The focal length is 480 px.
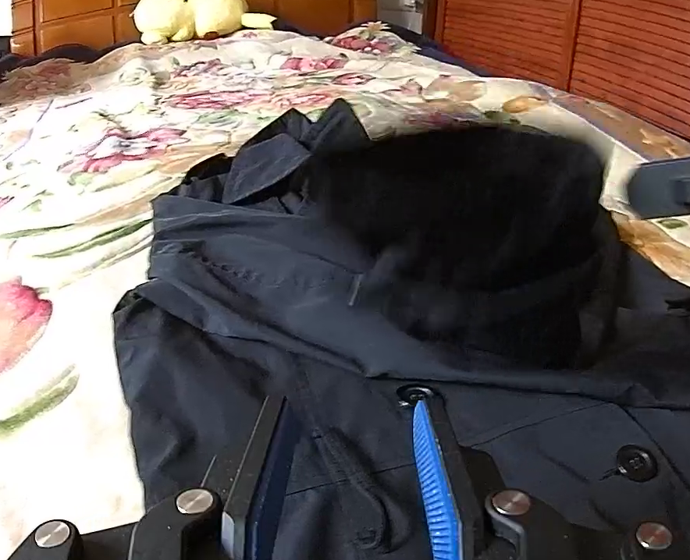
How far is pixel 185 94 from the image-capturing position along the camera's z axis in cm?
94.4

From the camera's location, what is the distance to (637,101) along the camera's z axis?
0.874 metres

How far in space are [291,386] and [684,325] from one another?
274 millimetres

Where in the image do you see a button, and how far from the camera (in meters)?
(636, 461), 0.205 meters

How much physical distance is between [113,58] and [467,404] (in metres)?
1.449

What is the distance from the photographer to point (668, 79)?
78.0 centimetres

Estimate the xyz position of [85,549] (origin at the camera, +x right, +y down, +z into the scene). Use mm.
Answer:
(-46, 47, 66)

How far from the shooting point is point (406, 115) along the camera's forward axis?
773 mm

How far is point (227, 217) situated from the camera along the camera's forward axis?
39.5cm

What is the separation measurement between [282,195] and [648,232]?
42.0 cm

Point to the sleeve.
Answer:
(484, 254)

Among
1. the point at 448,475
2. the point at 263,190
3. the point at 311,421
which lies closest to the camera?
the point at 448,475

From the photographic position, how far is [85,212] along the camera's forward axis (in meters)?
0.469

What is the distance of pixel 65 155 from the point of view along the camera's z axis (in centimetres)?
63.6

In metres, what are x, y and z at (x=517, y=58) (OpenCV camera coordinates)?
(0.488, -0.636, 1.209)

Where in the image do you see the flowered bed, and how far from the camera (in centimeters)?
(0, 317), 31.6 centimeters

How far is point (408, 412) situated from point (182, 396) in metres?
0.123

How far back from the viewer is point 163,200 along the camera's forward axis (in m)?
0.444

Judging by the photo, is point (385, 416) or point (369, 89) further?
point (369, 89)

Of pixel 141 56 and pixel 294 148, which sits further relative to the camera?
pixel 141 56
